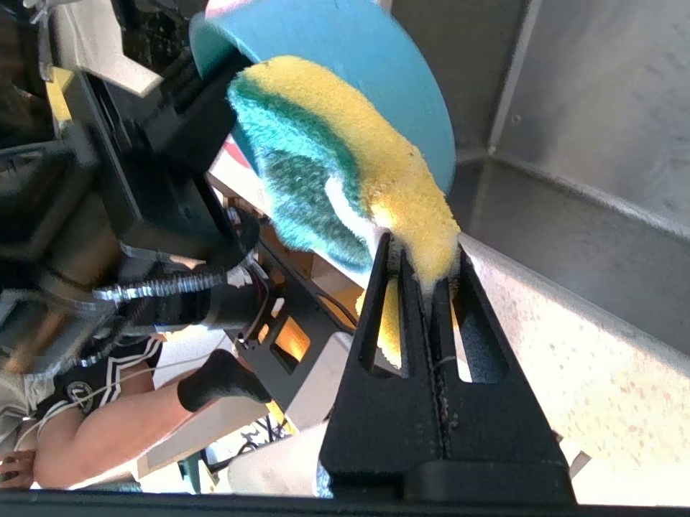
Is the point at x=33, y=471 farther from the camera than the point at x=653, y=392?

Yep.

I'm wondering how far the point at x=62, y=318 is from the point at x=184, y=185.

Approximately 9.3 cm.

Along the viewing direction, how far away is the point at x=62, y=318?

Approximately 23.5 cm.

What's the depth of the point at x=184, y=185 in this frame?

Approximately 21.5 cm.

How far away from the viewer does the point at x=186, y=88 sit?

Approximately 20.1 cm.

Give me the range from the camera to the point at x=113, y=159.

Approximately 19.5 cm.

